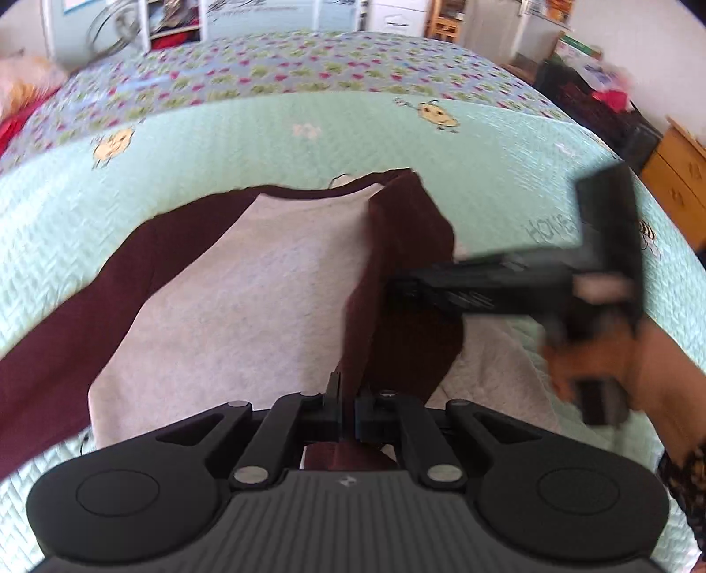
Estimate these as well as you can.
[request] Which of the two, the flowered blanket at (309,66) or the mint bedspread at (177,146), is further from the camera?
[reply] the flowered blanket
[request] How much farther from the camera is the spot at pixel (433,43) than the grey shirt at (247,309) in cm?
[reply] ~71.6 cm
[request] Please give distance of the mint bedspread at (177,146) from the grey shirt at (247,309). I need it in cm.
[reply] ~32.1 cm
